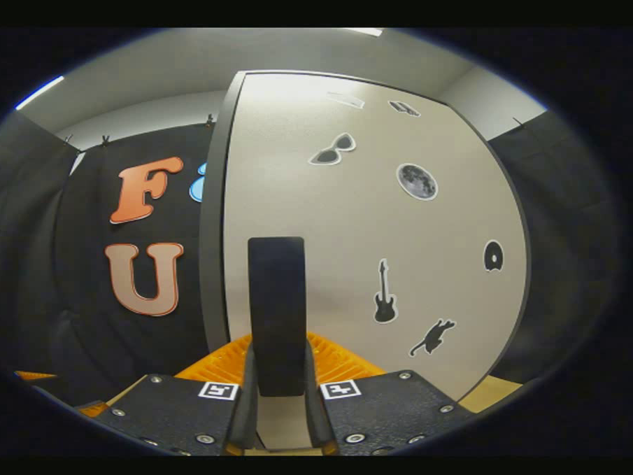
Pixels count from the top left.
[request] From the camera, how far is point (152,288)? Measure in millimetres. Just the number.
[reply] 607
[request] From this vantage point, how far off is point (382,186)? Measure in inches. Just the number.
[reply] 7.9
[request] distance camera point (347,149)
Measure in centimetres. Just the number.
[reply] 20.8
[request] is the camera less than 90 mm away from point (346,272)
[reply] No
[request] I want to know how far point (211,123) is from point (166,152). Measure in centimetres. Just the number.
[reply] 24.7
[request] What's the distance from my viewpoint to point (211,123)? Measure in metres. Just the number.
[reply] 0.825
